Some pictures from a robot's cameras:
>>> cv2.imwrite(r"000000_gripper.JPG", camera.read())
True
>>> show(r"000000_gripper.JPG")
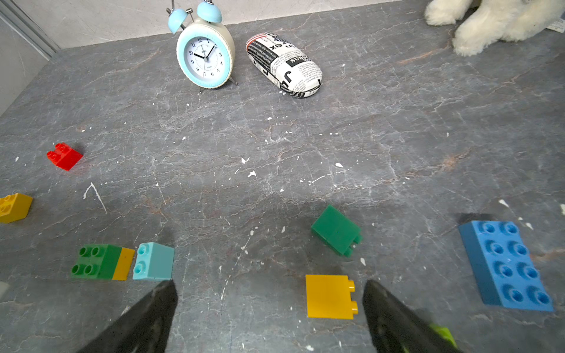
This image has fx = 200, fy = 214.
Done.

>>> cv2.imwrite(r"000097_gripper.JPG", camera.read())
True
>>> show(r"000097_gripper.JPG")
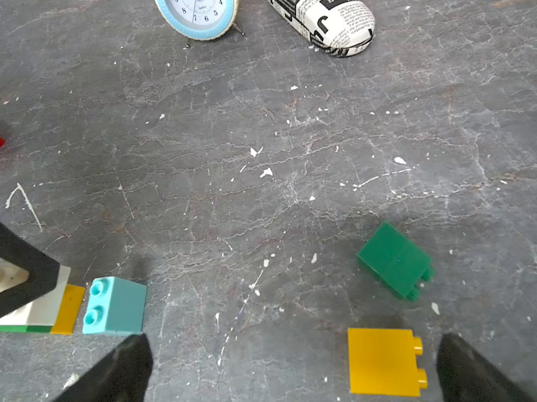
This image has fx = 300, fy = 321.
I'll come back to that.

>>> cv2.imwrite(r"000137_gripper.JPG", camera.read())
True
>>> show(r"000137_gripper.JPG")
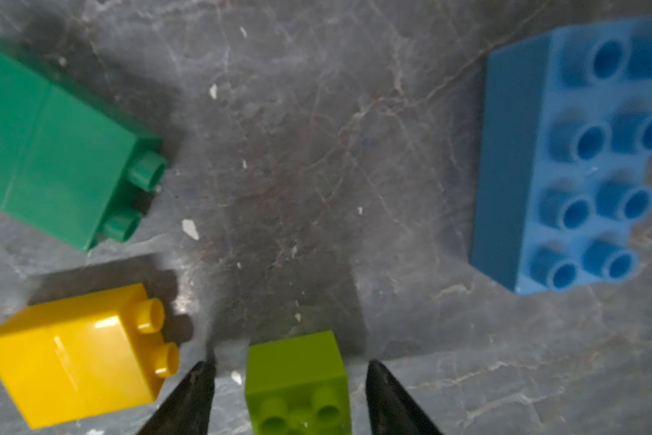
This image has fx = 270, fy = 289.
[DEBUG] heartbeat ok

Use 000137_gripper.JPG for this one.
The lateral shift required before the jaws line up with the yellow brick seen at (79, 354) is 6cm left.
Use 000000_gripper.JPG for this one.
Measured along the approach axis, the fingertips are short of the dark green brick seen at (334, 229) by 10cm.
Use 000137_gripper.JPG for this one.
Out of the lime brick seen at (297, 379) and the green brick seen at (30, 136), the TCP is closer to the lime brick.
